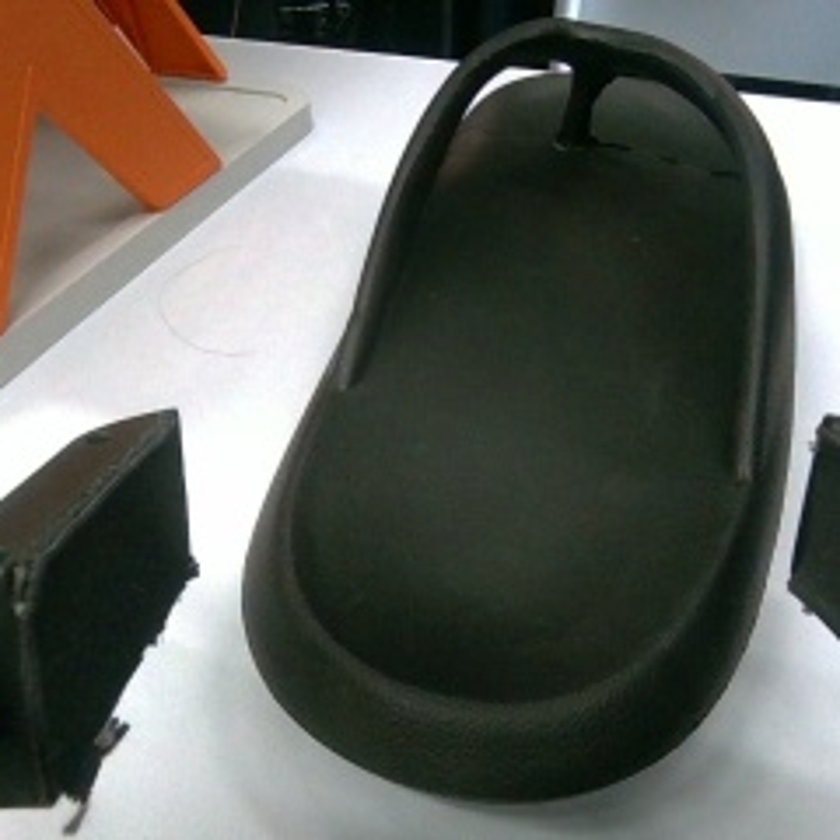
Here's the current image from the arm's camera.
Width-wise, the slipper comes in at 3.6 inches.
